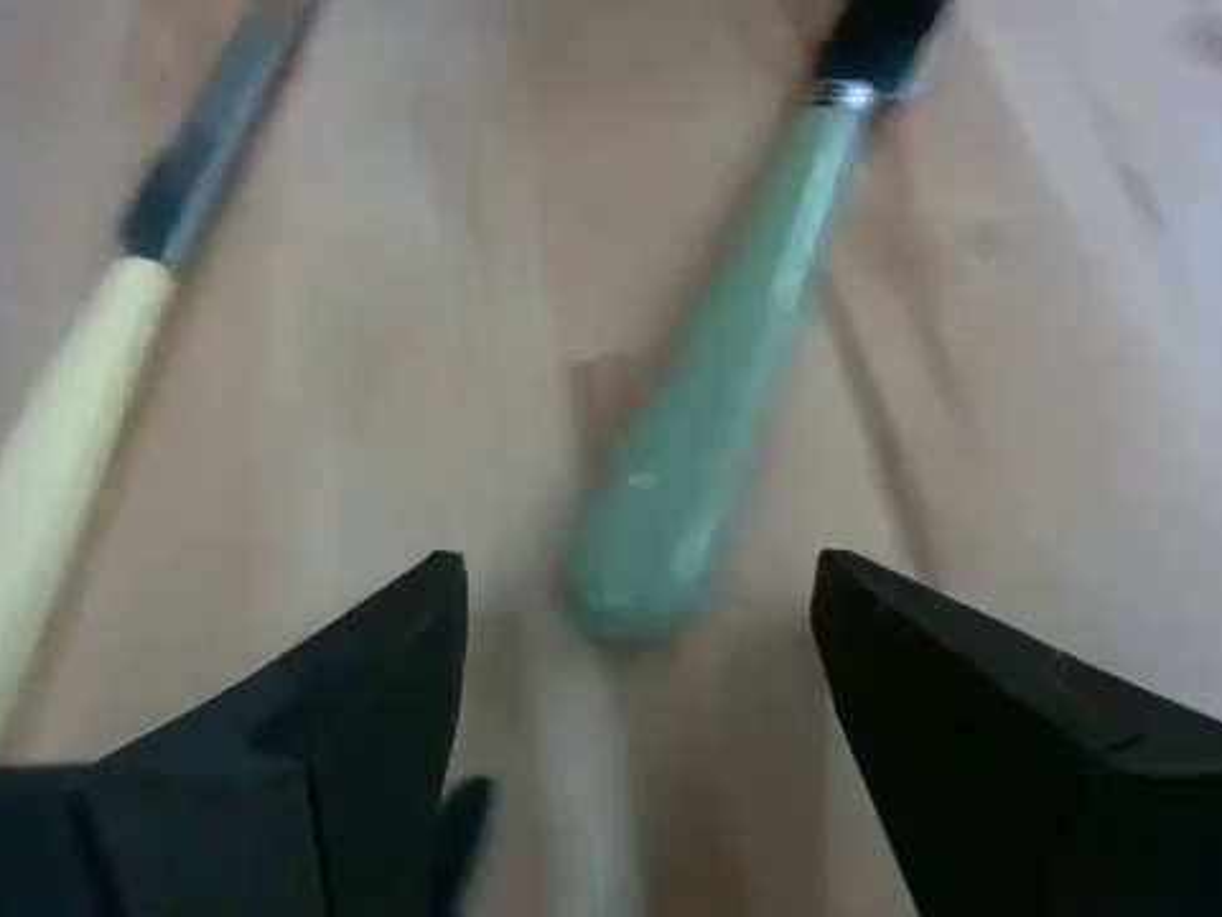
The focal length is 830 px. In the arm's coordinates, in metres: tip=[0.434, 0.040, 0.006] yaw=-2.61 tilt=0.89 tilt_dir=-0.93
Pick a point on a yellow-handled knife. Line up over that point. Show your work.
Yellow-handled knife: at (16, 546)
Where the gripper would land: (660, 590)
Error right in the image: about -0.095 m
Error up in the image: about 0.010 m
Image right, in the arm's axes = (cos(yaw), sin(yaw)) = (cos(-2.61), sin(-2.61)) = (-0.862, -0.507)
Image up, in the arm's axes = (-sin(yaw), cos(yaw)) = (0.507, -0.862)
Move = error right * image right + error up * image up = -0.095 * (-0.862, -0.507) + 0.010 * (0.507, -0.862) = (0.087, 0.040) m
Goal = tip + move = (0.434, 0.040) + (0.087, 0.040) = (0.521, 0.080) m
Length of the move = sqrt(0.087^2 + 0.040^2) = 0.096 m
Lined up to begin with (within 0.02 m)? 0.096 >= 0.02, so no
